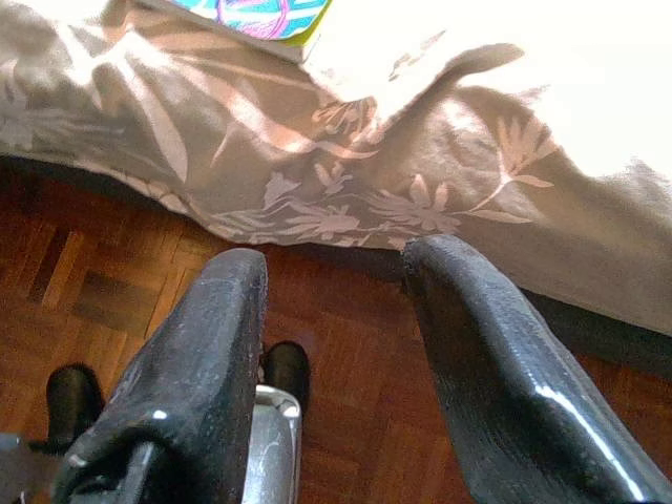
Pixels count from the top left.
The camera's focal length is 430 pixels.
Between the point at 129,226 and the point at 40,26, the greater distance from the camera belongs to the point at 129,226.
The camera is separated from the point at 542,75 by 9.6 in.
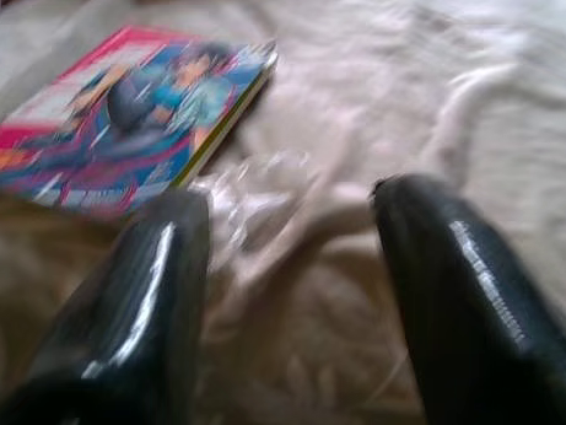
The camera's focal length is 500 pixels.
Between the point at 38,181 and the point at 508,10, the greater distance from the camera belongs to the point at 508,10.
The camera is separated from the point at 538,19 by 18.0 in.
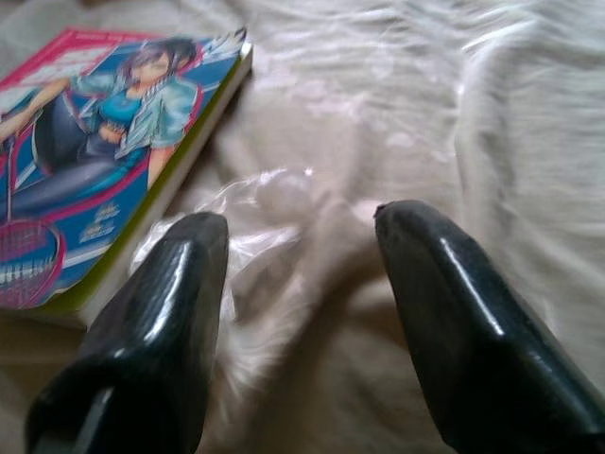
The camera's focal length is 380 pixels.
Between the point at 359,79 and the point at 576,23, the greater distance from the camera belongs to the point at 576,23.
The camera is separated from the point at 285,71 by 9.4 in.
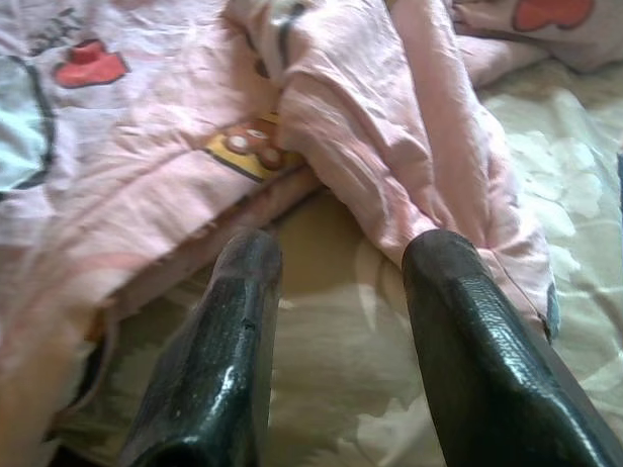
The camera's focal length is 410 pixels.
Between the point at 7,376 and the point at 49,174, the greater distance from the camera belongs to the point at 49,174.
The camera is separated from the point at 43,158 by 11.1 in.
